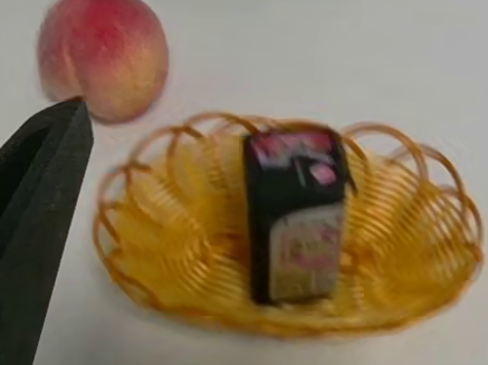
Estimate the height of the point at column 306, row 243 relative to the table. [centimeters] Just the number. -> 7.3
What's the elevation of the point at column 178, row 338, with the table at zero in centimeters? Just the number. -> 0.0
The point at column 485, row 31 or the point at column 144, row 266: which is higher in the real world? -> point at column 144, row 266
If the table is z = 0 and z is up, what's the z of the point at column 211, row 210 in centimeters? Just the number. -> 2.1
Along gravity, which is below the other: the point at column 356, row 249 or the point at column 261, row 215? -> point at column 356, row 249
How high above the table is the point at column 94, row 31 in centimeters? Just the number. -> 7.1
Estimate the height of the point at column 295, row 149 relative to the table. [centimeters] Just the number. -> 10.0
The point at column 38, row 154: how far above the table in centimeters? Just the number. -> 26.4
